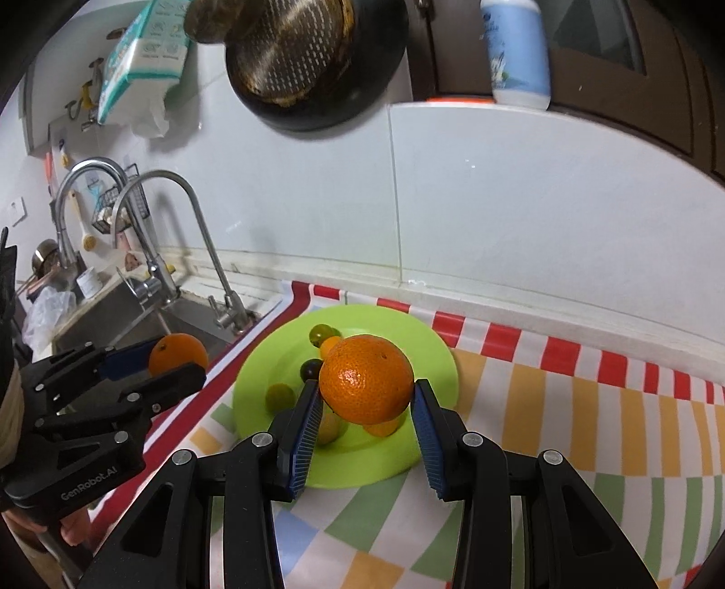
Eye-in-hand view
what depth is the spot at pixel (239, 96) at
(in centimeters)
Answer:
~22.7 cm.
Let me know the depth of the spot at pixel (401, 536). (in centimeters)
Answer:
~15.2 cm.
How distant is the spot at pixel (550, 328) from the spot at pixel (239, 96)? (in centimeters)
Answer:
~44.1 cm.
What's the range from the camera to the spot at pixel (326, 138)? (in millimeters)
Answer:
~260 mm.
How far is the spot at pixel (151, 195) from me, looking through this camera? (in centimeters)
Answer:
~48.4 cm.
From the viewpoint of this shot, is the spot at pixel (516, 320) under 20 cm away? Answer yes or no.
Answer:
No.
